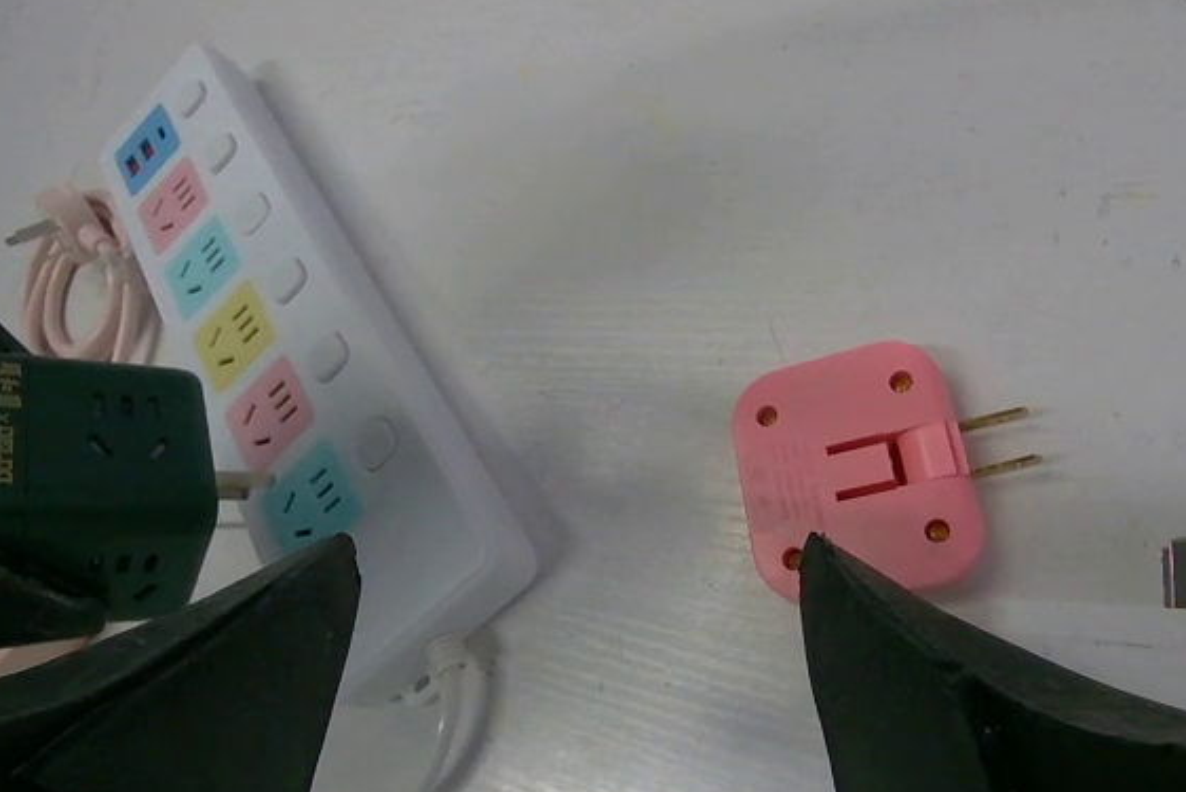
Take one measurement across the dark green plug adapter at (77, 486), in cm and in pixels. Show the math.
True span ≈ 5.8 cm
Edge pixels: (69, 577), (89, 363)
Span in the image = √((89 − 69)² + (577 − 363)²) = 215 px
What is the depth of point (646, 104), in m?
0.290
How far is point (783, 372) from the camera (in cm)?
22.7
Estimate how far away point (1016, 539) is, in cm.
20.6
